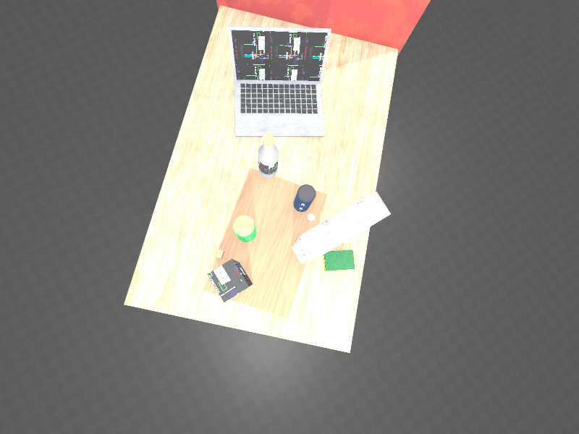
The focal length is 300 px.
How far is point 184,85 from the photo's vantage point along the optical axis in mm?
1695

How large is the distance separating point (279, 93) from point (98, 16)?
4.910ft

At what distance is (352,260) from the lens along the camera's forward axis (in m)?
0.92

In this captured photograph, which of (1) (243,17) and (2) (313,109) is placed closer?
(2) (313,109)

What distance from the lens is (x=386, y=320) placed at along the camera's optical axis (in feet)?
4.99

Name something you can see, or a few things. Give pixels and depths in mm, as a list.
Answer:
- box (229,279): 698 mm
- can (304,197): 831 mm
- sponge (339,260): 916 mm

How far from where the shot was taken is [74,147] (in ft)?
5.17

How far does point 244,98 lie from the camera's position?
101.5 centimetres

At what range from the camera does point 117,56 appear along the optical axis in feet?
5.58

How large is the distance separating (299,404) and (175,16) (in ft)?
7.41

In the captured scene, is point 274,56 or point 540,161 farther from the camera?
point 540,161

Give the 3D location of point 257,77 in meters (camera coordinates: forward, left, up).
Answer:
(1.014, 0.110, 0.477)

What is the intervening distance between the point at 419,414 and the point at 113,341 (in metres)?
1.51

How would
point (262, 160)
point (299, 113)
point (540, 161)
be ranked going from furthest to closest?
point (540, 161) > point (299, 113) > point (262, 160)

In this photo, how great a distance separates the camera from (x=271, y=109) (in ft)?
3.32

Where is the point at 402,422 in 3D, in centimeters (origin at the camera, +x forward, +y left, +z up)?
(143.1, -54.4, -99.5)

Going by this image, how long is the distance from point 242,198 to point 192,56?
4.090ft

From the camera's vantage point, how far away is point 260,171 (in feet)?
3.09
